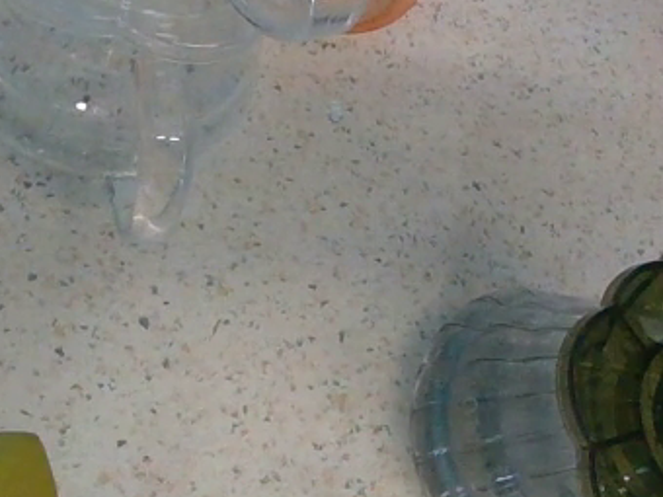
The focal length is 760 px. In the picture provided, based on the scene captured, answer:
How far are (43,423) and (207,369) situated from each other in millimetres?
54

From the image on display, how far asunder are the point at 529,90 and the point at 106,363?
23.3cm

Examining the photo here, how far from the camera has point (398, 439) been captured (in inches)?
11.58

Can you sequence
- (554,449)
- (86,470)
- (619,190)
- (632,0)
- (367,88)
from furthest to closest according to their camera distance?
(632,0)
(619,190)
(367,88)
(86,470)
(554,449)

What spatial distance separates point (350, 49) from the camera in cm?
33.4

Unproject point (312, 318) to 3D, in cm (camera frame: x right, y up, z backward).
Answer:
(-0.6, -2.6, -29.4)

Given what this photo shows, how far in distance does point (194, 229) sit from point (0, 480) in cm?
20.0

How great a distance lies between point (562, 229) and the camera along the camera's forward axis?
35.2 centimetres

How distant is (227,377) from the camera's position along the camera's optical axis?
277mm

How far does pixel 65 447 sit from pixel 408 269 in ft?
0.465

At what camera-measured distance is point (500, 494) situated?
25.0 centimetres

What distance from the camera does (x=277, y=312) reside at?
289mm

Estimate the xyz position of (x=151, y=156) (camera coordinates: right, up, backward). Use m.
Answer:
(-0.066, 0.034, -0.289)

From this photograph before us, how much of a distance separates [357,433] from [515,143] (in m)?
0.157

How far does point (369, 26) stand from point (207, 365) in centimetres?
15.6

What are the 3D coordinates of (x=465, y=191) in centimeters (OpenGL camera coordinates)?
(6.0, 2.5, -33.6)

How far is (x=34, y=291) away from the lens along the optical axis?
261mm

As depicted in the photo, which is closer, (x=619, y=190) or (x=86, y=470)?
(x=86, y=470)

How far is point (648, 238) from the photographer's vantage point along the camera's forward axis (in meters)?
0.371

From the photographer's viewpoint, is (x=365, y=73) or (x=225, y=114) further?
(x=365, y=73)

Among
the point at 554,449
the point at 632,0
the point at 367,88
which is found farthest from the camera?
the point at 632,0

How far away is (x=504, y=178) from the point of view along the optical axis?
347 mm

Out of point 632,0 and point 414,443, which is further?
point 632,0
